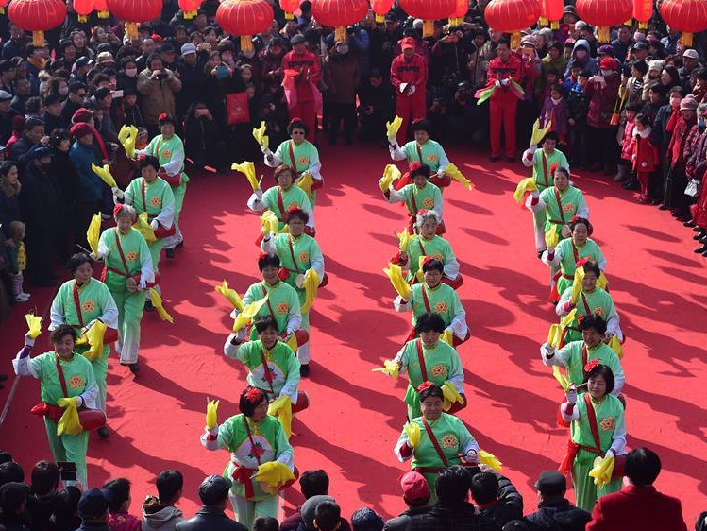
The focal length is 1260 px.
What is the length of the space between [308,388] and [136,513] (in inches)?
92.2

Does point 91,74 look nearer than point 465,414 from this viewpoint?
No

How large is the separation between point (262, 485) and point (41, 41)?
9.60 m

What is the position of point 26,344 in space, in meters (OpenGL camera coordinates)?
(-2.45, -0.59, -9.49)

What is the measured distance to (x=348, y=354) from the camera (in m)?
12.0

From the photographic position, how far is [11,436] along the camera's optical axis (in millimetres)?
10579

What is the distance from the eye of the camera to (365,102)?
17358 mm

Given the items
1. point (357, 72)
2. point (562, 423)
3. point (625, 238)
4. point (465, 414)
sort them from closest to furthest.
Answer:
1. point (562, 423)
2. point (465, 414)
3. point (625, 238)
4. point (357, 72)

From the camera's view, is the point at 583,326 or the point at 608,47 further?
the point at 608,47

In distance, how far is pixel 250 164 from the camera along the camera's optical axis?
12847 millimetres

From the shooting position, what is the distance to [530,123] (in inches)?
668

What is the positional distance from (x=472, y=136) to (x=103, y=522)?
36.6ft

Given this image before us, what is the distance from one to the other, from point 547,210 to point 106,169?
4410 mm

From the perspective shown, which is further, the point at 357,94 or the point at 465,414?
the point at 357,94

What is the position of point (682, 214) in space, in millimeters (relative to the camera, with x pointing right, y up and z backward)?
(3889, 596, -14836)

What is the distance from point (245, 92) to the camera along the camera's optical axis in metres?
16.3

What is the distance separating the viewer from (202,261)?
14.0 metres

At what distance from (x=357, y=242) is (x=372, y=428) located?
13.5 feet

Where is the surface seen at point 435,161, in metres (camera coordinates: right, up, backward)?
(0.89, 1.13, -13.68)

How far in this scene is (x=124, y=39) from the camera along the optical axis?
1753 centimetres

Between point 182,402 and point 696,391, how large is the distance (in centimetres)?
454

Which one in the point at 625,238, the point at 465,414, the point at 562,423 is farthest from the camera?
the point at 625,238

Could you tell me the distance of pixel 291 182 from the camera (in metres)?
12.5
